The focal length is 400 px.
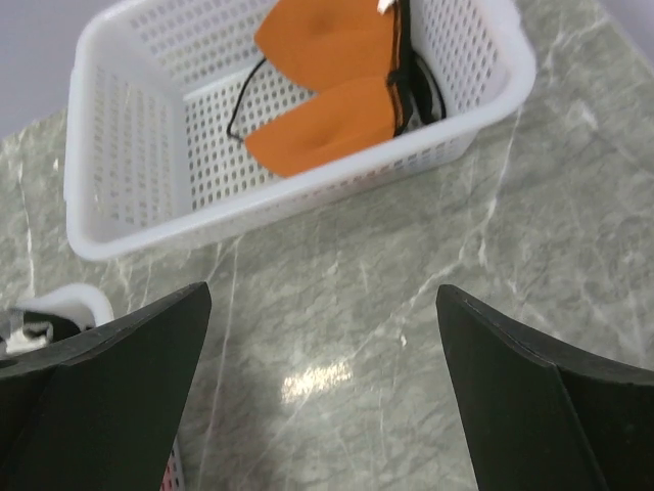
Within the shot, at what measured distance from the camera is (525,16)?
36.9 cm

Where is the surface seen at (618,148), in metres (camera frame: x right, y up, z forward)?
(0.220, 0.073, 0.308)

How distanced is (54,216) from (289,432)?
37.5 cm

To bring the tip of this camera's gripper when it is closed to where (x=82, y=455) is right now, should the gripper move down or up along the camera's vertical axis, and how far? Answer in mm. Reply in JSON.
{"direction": "down", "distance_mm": 23}

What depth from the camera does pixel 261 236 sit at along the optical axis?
37.5 cm

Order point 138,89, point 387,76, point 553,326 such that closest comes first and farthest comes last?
point 553,326 → point 387,76 → point 138,89

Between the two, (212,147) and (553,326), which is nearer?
(553,326)

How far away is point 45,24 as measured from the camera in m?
0.436

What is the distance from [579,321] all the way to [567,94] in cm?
19.0

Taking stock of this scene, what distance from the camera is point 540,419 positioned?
74mm

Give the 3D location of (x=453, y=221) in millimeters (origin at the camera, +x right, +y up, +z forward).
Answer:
(96, 18, 328)

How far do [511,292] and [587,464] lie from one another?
25.1 cm

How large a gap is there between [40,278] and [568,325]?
20.32 inches

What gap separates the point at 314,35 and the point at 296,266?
221 mm

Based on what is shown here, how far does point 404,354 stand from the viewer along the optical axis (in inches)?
12.02

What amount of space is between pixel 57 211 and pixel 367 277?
38.1 cm

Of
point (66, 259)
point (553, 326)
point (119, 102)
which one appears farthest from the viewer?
point (66, 259)

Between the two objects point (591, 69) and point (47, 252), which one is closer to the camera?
point (591, 69)

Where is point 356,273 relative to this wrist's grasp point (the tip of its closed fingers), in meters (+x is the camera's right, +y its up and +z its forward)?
(0.023, -0.007, 0.188)

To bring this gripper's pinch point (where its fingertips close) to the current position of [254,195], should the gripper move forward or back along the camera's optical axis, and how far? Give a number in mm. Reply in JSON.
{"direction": "forward", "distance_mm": 118}

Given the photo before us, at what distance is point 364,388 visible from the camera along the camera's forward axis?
306mm

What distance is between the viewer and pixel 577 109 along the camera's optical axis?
0.328 metres

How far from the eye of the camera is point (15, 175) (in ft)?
1.671

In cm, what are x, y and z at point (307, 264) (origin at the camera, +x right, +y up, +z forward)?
(-2.5, -1.8, 35.2)

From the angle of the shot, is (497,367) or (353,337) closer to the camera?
(497,367)

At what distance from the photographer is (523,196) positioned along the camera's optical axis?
318mm

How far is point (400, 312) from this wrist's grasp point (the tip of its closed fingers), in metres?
0.180
